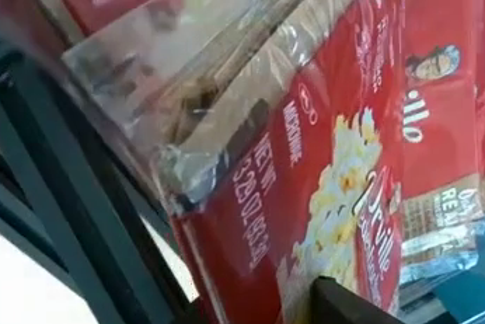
- the topmost popcorn bag @ x=352, y=187 forward separation from the gripper tips along the gripper's pointing direction: 22 millimeters.
- left or right from the jaws to the topmost popcorn bag @ x=352, y=187: Right.
